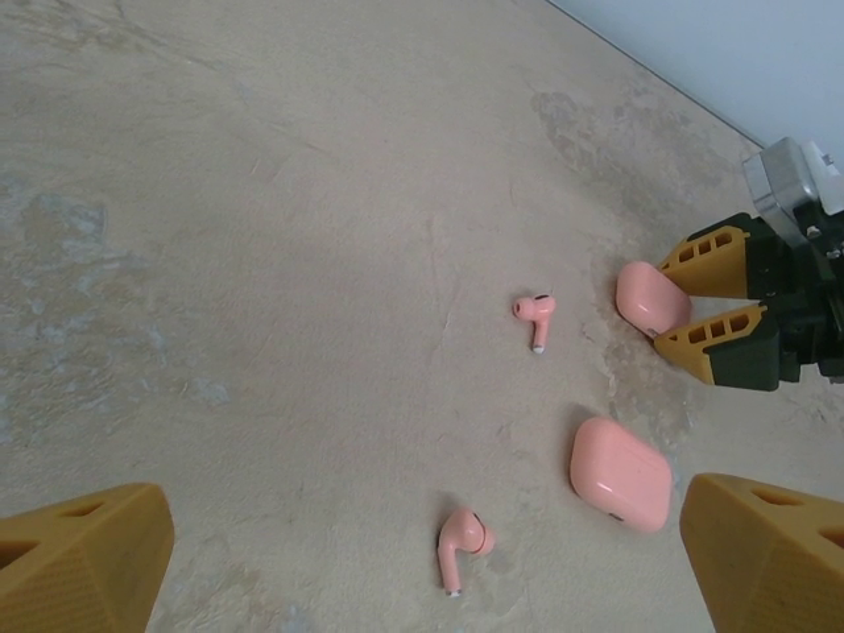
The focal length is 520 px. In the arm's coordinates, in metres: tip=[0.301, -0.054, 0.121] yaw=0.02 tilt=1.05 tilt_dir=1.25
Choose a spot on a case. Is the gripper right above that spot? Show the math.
Case: at (620, 472)
Going straight down, the gripper lands at: (264, 548)
Gap right in the picture ≈ 0.163 m
Gap up in the picture ≈ 0.040 m
Picture right, in the arm's axes = (cos(yaw), sin(yaw)) = (cos(0.02), sin(0.02)) = (1.000, 0.020)
Picture up, in the arm's axes = (-sin(yaw), cos(yaw)) = (-0.020, 1.000)
Move = gap right × picture right + gap up × picture up = 0.163 × (1.000, 0.020) + 0.040 × (-0.020, 1.000) = (0.162, 0.043) m
Goal = tip + move = (0.301, -0.054) + (0.162, 0.043) = (0.463, -0.011) m
Distance to move = √(0.162² + 0.043²) = 0.168 m
Lined up (within 0.02 m)? 0.168 ≥ 0.02, so no
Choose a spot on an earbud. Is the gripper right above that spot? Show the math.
Earbud: at (462, 538)
Going straight down, the gripper lands at: (264, 548)
Gap right in the picture ≈ 0.077 m
Gap up in the picture ≈ 0.006 m
Picture right, in the arm's axes = (cos(yaw), sin(yaw)) = (cos(0.02), sin(0.02)) = (1.000, 0.020)
Picture up, in the arm's axes = (-sin(yaw), cos(yaw)) = (-0.020, 1.000)
Move = gap right × picture right + gap up × picture up = 0.077 × (1.000, 0.020) + 0.006 × (-0.020, 1.000) = (0.077, 0.008) m
Goal = tip + move = (0.301, -0.054) + (0.077, 0.008) = (0.378, -0.046) m
Distance to move = √(0.077² + 0.008²) = 0.077 m
Lined up (within 0.02 m)? 0.077 ≥ 0.02, so no
